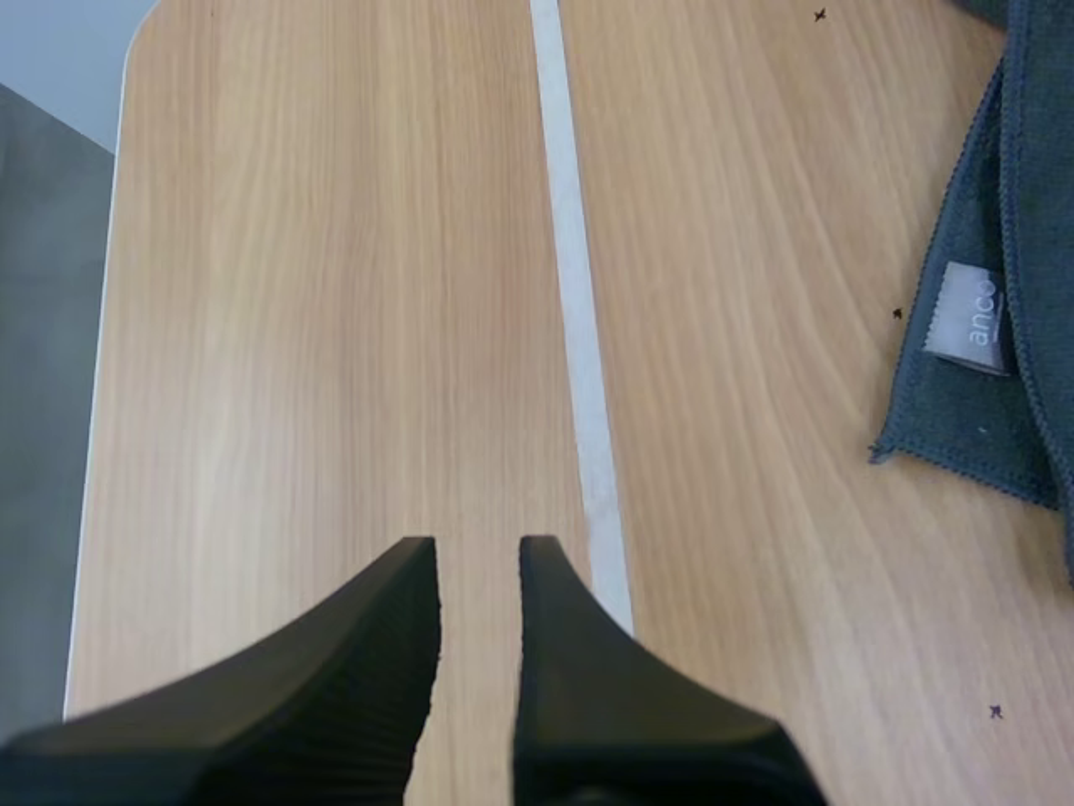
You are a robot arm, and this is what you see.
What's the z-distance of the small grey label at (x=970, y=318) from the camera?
~198 mm
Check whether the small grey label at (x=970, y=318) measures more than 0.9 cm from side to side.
Yep
